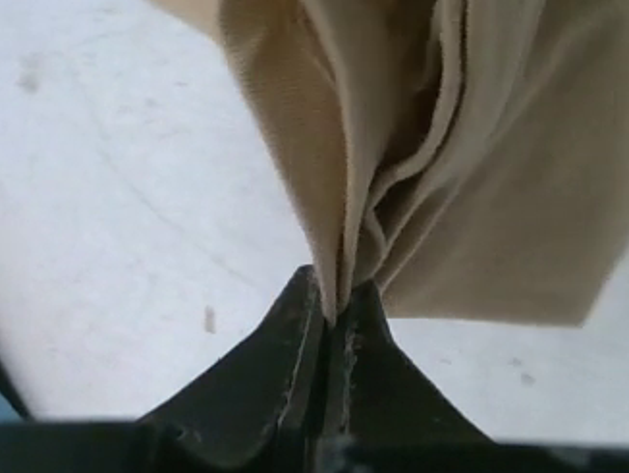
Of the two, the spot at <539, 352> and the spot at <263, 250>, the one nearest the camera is the spot at <539, 352>.
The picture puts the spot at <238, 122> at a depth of two hundred seventy-eight millimetres.
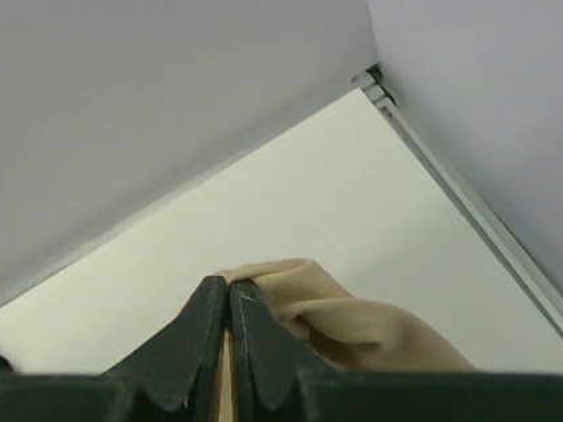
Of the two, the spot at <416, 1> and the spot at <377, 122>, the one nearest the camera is the spot at <416, 1>.
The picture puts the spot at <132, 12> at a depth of five hundred fifty-seven millimetres.
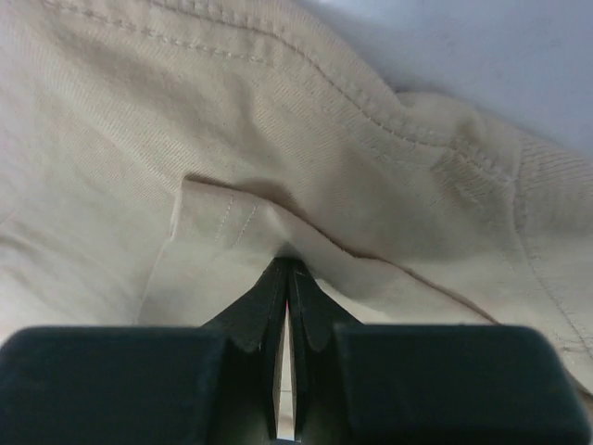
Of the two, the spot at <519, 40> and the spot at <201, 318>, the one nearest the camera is the spot at <519, 40>.
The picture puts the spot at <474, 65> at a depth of seventy-five millimetres.
